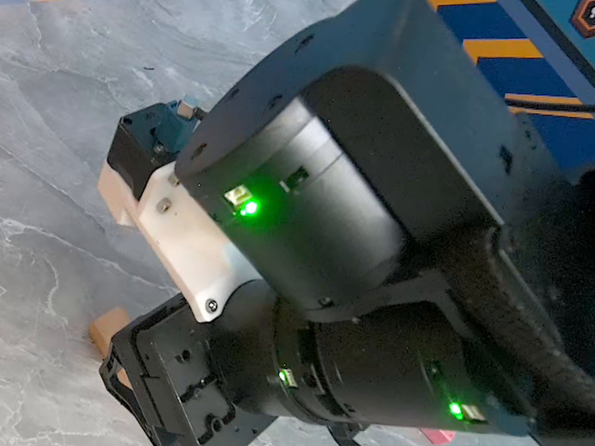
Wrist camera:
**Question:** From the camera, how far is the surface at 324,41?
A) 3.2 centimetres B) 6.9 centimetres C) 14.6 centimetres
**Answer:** C

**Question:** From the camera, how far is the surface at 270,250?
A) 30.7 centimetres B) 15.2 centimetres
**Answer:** B

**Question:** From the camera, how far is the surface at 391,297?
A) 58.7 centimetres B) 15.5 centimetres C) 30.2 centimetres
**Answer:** B

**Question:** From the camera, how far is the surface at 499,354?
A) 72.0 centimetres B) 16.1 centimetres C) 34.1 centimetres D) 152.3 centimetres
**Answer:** B

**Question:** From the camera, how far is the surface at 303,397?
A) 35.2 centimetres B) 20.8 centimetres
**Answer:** B

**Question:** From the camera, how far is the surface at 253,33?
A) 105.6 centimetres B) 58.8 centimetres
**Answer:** B

